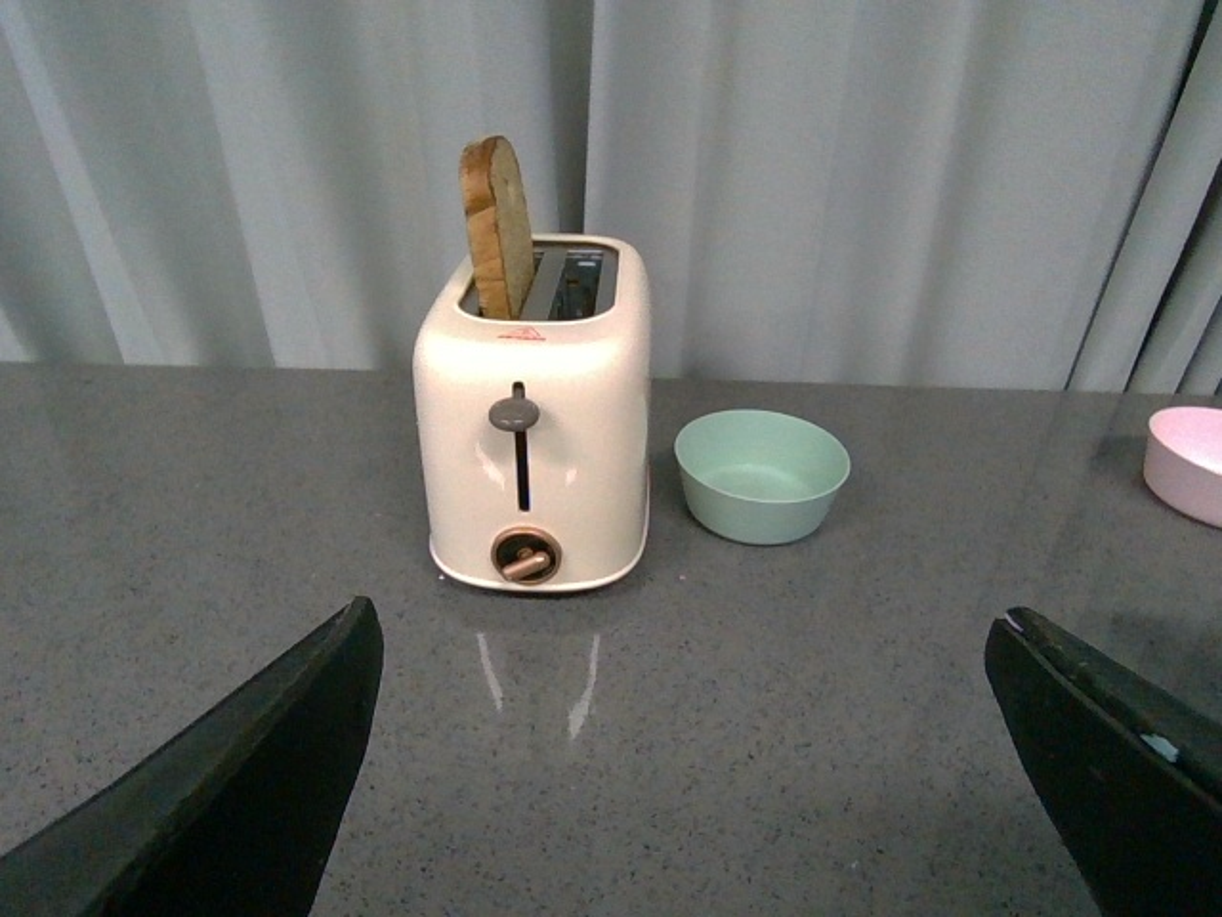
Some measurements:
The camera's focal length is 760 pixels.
Check this for me: is the mint-green bowl at <766, 472> narrower than 20 centimeters?
=> yes
Toward the pink bowl at <1186, 434>: must the mint-green bowl at <766, 472> shift left or right in the frame?
=> right
